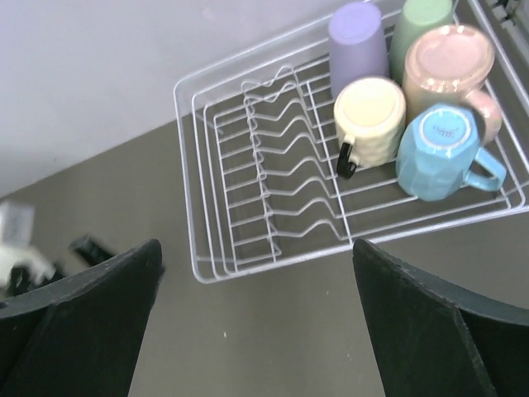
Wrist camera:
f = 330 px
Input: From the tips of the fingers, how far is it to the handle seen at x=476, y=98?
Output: About 316 millimetres
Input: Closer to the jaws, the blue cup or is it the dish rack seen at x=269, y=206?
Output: The blue cup
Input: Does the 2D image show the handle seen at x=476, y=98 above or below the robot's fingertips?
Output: Above
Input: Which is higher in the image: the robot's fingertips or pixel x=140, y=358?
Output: The robot's fingertips
